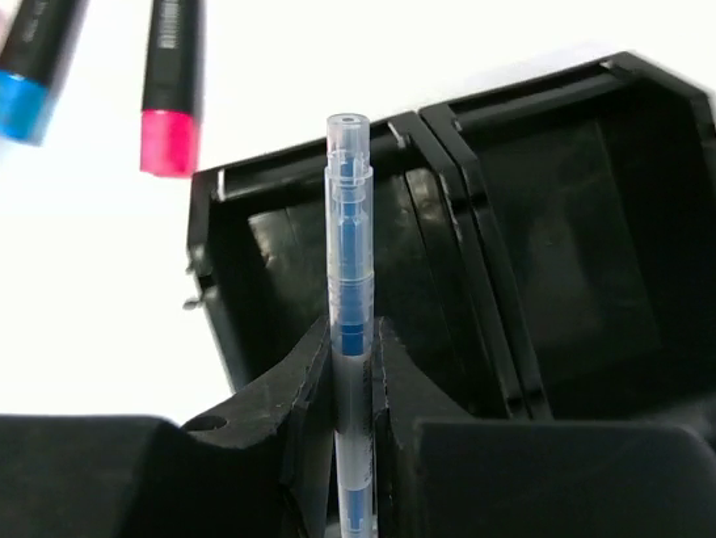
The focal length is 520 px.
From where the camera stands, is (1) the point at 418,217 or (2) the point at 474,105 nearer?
(2) the point at 474,105

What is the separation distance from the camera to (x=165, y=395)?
0.294m

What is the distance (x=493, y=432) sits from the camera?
0.033 metres

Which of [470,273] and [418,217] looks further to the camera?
[418,217]

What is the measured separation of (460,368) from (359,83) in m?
0.174

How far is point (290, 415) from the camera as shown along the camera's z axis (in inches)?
3.11

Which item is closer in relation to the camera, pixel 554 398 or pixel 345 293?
pixel 345 293

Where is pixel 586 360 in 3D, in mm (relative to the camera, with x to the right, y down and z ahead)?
(136, 54, 301)

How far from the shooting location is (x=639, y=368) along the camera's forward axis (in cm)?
28.7

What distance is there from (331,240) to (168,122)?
20.3cm

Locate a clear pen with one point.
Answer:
(348,214)

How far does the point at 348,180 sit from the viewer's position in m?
0.104

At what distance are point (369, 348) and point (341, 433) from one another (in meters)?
0.025

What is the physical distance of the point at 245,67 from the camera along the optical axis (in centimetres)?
29.1

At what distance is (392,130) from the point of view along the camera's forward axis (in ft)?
0.840

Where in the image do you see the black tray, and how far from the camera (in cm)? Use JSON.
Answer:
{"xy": [449, 175], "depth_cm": 21.9}

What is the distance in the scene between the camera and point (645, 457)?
32 mm

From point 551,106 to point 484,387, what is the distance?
0.480 ft

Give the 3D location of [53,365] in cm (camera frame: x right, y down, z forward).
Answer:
(-17.0, 5.4, 29.1)
